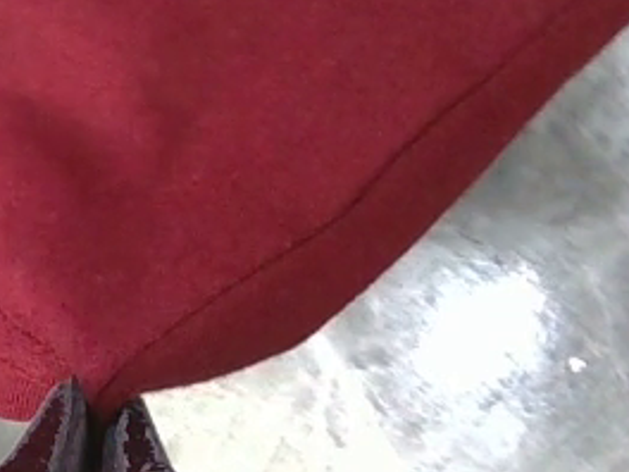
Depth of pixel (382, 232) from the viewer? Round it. 7 in
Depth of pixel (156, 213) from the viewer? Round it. 7 in
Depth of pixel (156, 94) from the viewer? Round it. 7 in
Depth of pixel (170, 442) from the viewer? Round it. 9 in
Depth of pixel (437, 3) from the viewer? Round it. 7 in
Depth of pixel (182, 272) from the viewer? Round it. 7 in
